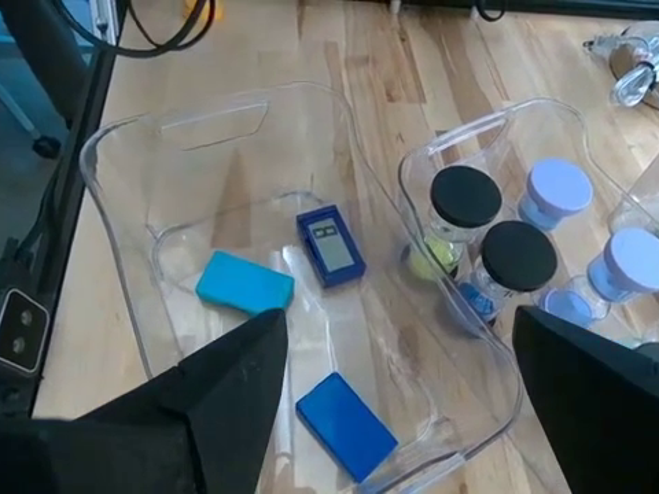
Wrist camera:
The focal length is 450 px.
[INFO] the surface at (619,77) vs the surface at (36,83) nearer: surface at (619,77)
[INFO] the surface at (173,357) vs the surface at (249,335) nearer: surface at (249,335)
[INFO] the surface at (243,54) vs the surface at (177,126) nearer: surface at (177,126)
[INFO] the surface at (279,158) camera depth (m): 0.416
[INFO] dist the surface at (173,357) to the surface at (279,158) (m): 0.197
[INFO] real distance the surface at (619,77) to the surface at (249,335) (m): 0.610
